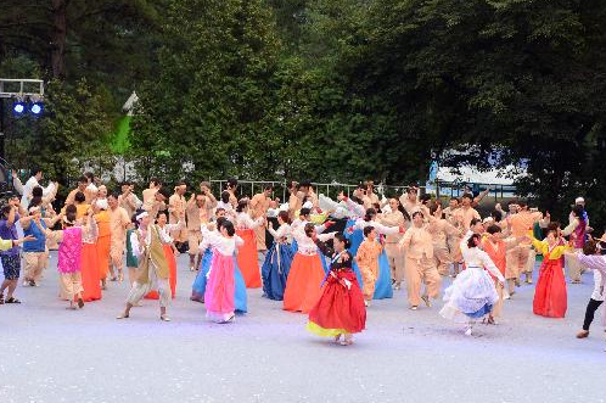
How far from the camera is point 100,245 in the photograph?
17.8 m

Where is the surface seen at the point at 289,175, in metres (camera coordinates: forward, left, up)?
(31.20, 0.37, 0.68)

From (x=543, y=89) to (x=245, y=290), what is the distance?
13467 mm

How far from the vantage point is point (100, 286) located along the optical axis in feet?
58.1

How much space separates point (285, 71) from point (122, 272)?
12813mm

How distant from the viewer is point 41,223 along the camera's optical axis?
18.2 metres

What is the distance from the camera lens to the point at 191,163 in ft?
104

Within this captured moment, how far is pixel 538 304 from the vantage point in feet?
58.1

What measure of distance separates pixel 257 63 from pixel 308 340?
17906mm

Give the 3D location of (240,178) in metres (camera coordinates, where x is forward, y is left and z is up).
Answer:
(31.12, 1.66, 0.61)

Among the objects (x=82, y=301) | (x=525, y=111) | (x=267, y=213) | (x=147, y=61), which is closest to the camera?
(x=82, y=301)

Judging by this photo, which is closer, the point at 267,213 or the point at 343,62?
the point at 267,213

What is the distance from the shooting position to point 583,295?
2011 cm

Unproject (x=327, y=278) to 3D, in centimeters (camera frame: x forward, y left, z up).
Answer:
(1456, -30, -94)

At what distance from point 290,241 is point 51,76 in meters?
17.1

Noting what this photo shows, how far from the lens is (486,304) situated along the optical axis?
15.6 metres

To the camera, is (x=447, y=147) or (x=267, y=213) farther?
(x=447, y=147)

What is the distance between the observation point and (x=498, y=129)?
2900 cm

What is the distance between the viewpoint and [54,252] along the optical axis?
23527mm

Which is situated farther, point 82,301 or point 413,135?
point 413,135

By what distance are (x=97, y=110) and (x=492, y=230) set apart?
16.5 m

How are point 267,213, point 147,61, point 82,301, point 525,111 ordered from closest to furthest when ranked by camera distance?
point 82,301 → point 267,213 → point 525,111 → point 147,61

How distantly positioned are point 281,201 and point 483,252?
1499 centimetres
